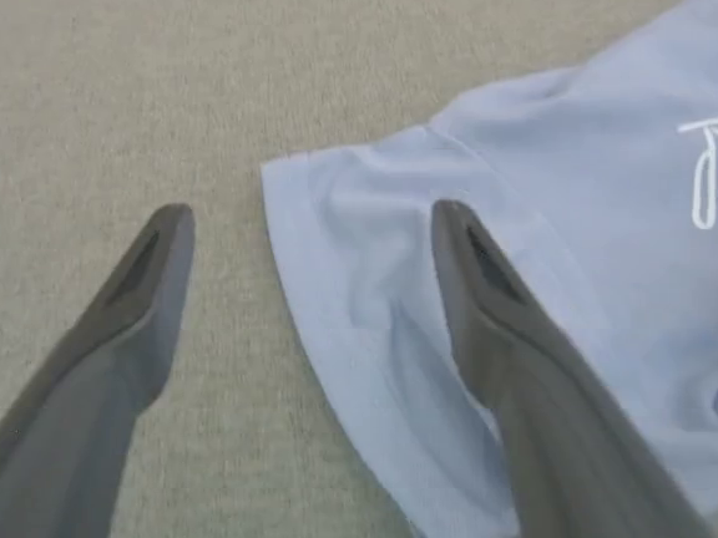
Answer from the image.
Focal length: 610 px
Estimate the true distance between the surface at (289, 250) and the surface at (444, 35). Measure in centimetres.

13.1 centimetres

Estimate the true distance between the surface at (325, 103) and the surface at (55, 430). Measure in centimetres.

20.5 centimetres

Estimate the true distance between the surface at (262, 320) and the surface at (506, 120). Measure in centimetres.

11.2 centimetres

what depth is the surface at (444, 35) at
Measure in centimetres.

26.9 centimetres

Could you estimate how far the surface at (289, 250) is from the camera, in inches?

8.3 inches

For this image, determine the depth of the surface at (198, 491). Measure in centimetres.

18.1 centimetres

